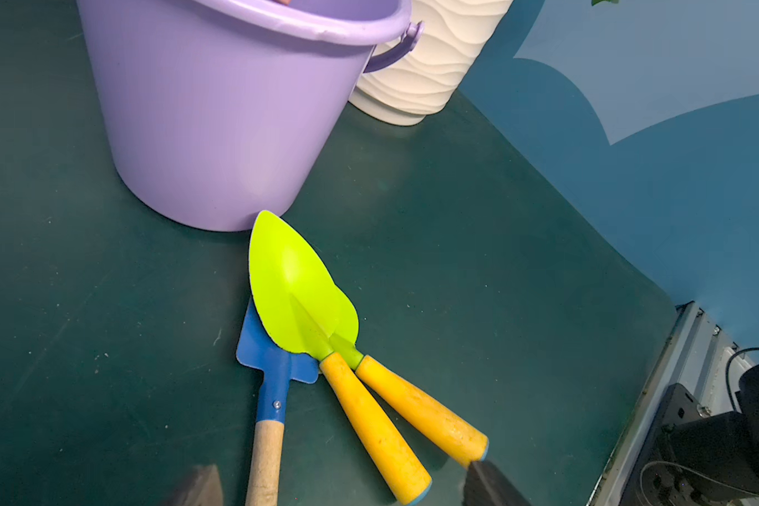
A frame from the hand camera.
> gap between jaw tips and the lime-green trowel at (308, 314) in centimetres?
Something like 17.8 cm.
